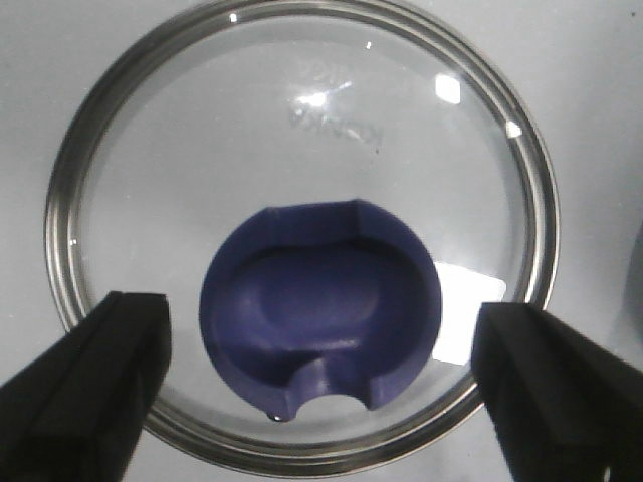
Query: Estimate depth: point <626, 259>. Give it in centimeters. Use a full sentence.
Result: The camera is separated from point <626, 259> by 19.0 centimeters.
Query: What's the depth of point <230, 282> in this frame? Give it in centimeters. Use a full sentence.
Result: The distance between the lens and point <230, 282> is 12.4 centimeters.
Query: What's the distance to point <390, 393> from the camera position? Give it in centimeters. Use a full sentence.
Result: In this image, the depth of point <390, 393> is roughly 13.1 centimeters.
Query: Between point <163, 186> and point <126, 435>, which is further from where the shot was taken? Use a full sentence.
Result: Of point <126, 435> and point <163, 186>, the more distant from the viewpoint is point <163, 186>.
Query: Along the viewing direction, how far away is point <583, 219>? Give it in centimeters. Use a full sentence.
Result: Point <583, 219> is at a depth of 18.6 centimeters.
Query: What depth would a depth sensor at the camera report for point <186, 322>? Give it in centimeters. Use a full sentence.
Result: From the viewpoint of this photo, point <186, 322> is 18.3 centimeters away.
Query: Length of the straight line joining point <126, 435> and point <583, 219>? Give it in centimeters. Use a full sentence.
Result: The vector from point <126, 435> to point <583, 219> has a length of 17.1 centimeters.
